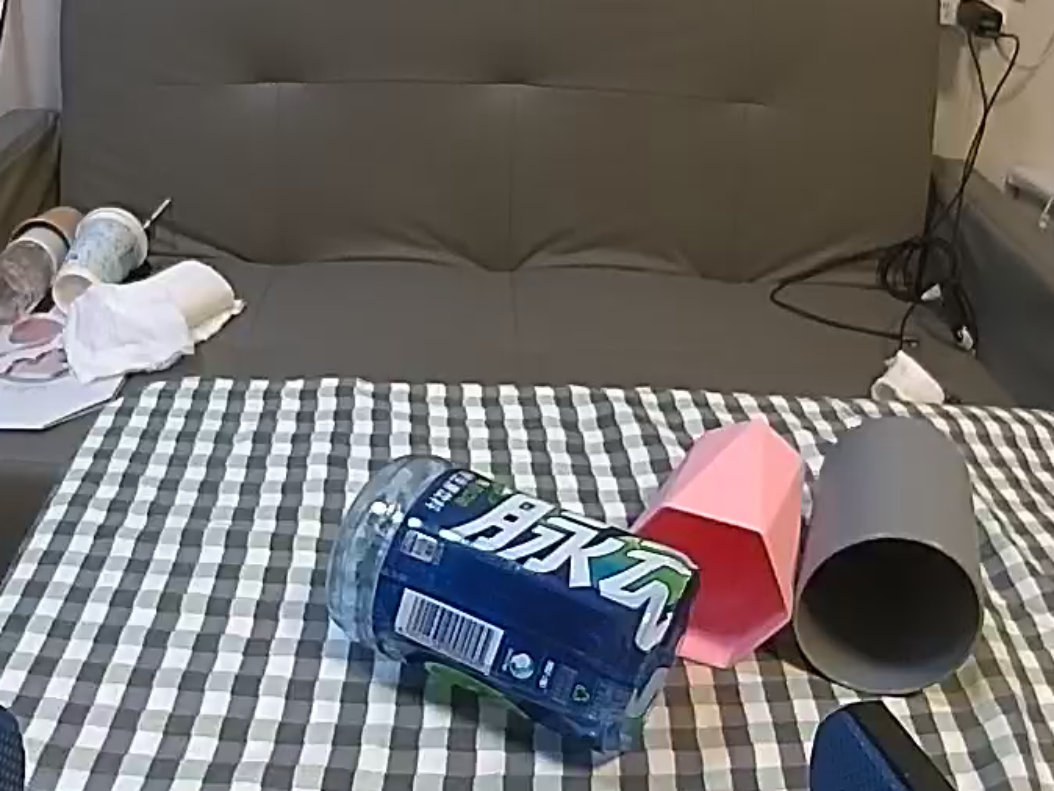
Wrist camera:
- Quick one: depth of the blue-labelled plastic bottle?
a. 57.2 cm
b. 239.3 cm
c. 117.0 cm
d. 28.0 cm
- d
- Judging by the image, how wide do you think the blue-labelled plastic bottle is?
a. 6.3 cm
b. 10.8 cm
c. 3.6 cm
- a
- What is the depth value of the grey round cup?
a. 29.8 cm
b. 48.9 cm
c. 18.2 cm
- a
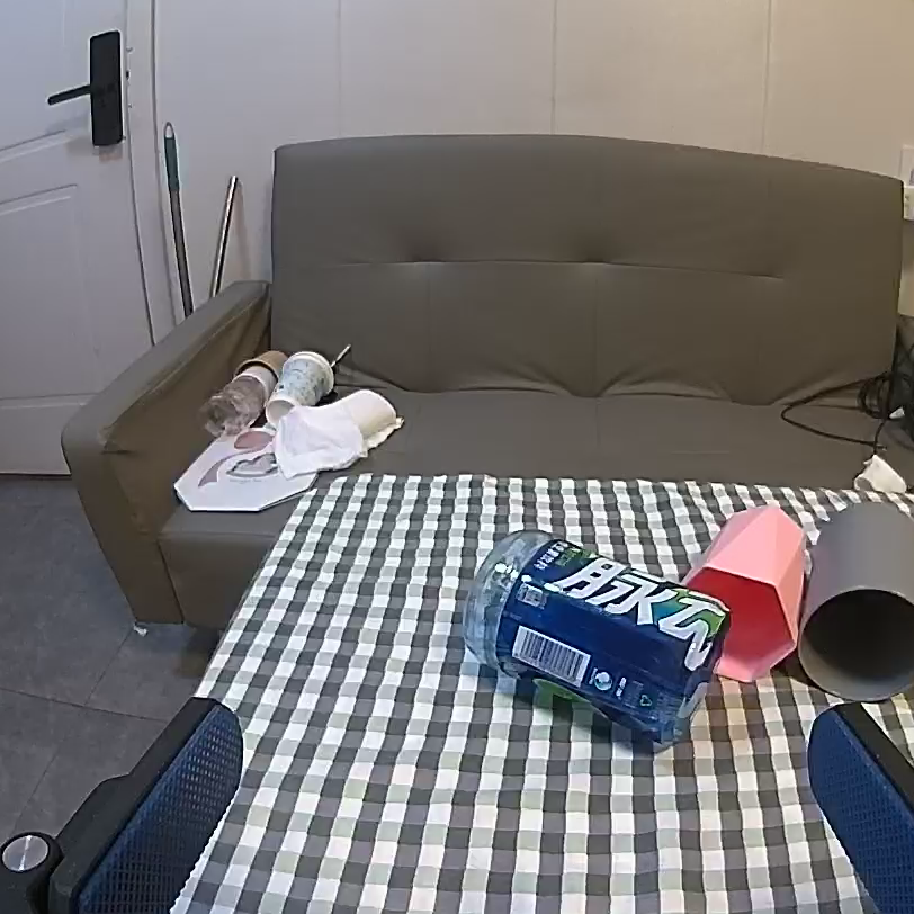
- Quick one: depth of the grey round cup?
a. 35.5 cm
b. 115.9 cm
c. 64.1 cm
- a
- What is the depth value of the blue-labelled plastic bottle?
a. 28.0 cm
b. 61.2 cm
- a
